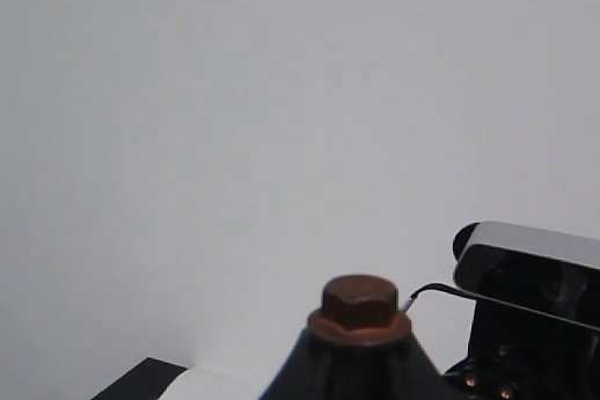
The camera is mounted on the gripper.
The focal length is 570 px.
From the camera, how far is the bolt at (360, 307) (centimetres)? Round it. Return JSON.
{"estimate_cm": 10}
